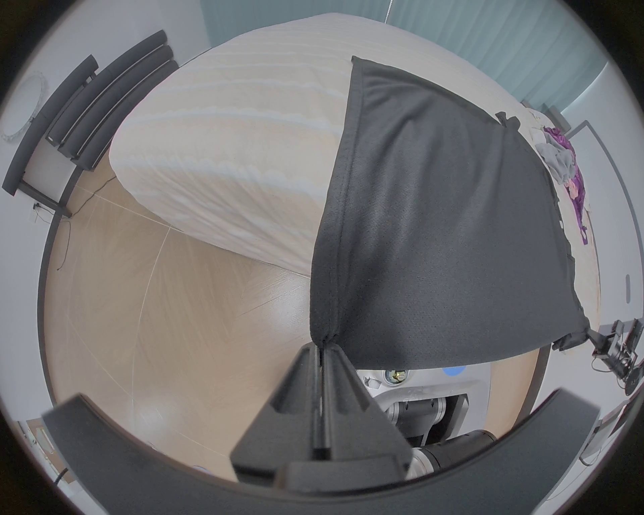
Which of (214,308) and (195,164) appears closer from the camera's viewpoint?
(195,164)

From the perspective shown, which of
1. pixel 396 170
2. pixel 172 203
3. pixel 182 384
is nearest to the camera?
pixel 396 170

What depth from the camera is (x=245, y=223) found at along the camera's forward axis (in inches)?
9.70

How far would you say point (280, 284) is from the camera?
0.541 m

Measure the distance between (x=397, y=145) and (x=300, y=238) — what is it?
0.554 ft

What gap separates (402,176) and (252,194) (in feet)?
0.512

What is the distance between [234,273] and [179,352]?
1.195ft

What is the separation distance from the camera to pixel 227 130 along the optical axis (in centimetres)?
15.2

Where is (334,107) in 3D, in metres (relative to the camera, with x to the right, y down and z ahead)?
(0.016, -0.178, 0.167)

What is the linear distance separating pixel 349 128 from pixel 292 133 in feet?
0.189

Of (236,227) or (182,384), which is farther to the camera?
(182,384)

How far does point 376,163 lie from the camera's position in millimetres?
140

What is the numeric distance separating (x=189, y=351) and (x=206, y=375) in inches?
4.07

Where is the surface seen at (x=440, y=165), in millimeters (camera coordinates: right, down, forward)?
(128, -98, 151)

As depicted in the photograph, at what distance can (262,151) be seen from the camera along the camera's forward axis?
0.154m

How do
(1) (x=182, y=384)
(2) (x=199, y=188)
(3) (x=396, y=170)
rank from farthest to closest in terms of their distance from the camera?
(1) (x=182, y=384), (2) (x=199, y=188), (3) (x=396, y=170)

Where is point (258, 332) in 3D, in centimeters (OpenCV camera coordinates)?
(-19.9, 23.9, 50.4)

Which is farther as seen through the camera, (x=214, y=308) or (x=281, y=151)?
(x=214, y=308)

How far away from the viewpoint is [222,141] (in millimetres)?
153

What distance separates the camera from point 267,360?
488mm

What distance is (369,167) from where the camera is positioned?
13.9 centimetres

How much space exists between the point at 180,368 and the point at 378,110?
0.857m

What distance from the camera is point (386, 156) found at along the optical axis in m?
0.143
